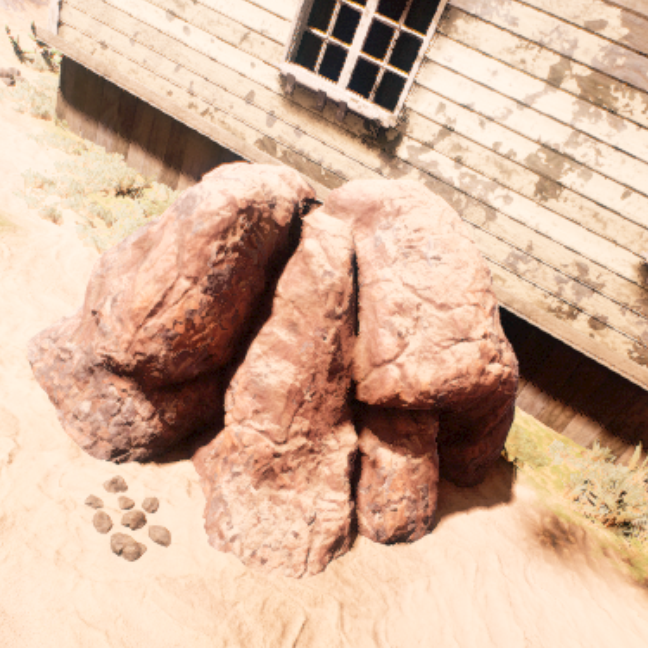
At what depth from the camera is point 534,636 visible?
3.18m

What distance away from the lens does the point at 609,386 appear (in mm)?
5413

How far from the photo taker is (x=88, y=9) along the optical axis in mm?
7109

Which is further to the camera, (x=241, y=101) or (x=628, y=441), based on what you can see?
(x=241, y=101)

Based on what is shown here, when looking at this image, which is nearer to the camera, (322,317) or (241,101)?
(322,317)

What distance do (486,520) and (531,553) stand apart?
0.39 metres

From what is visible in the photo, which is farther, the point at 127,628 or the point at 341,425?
the point at 341,425

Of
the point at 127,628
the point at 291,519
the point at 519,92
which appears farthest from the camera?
the point at 519,92

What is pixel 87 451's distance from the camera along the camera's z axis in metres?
3.16

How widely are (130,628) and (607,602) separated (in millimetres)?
3249

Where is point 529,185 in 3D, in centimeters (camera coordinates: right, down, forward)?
(187, -122, 528)

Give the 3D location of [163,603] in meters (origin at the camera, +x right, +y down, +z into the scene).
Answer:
(-0.78, 1.35, 2.50)

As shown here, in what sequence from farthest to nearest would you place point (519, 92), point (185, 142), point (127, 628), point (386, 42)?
point (386, 42) → point (185, 142) → point (519, 92) → point (127, 628)

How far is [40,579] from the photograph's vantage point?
2397mm

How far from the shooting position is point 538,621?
329 cm

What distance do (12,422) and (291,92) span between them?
444 centimetres

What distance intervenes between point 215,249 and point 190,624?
6.24 feet

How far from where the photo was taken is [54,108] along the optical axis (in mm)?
8009

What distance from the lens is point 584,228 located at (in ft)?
16.9

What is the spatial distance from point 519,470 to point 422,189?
8.42 ft

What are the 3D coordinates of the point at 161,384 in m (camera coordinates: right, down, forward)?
(-0.93, 0.36, 3.15)

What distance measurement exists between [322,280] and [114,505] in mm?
1703

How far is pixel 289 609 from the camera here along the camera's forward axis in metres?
2.72
